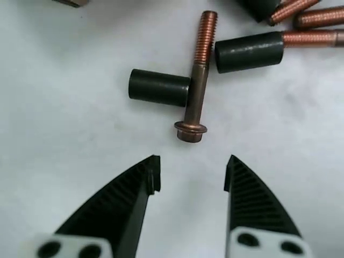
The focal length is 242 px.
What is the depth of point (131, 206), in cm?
9.4
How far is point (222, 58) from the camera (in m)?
0.135
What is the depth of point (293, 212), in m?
0.176
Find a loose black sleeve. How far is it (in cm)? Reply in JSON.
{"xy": [159, 87], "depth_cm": 14.0}
